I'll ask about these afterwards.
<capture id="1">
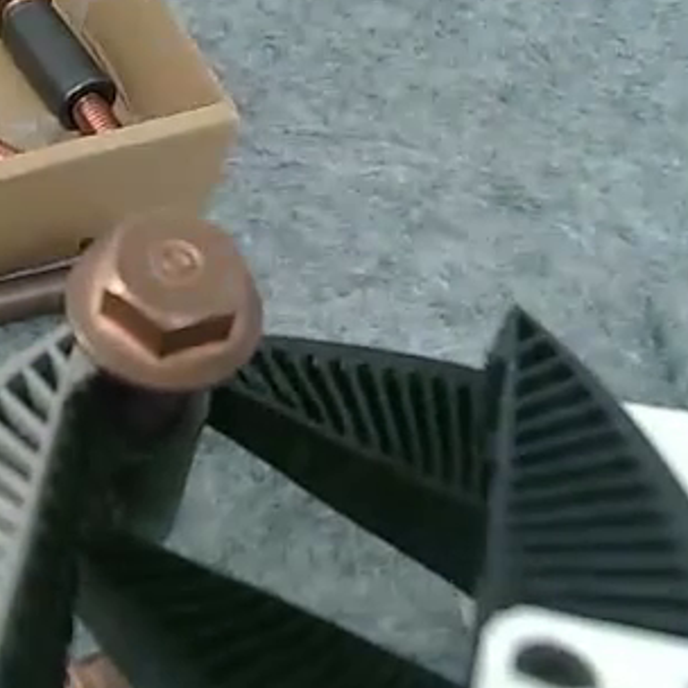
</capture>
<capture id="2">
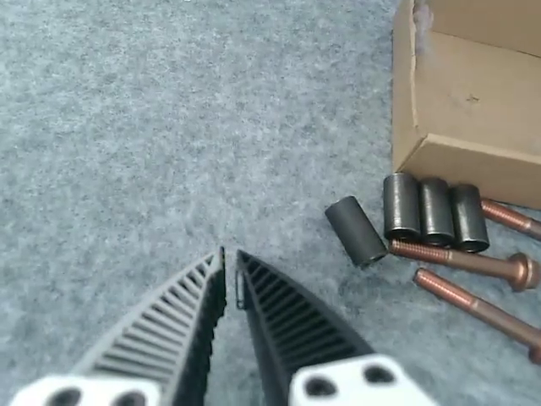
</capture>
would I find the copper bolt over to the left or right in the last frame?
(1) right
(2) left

(1)

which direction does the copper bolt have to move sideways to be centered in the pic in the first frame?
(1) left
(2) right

(2)

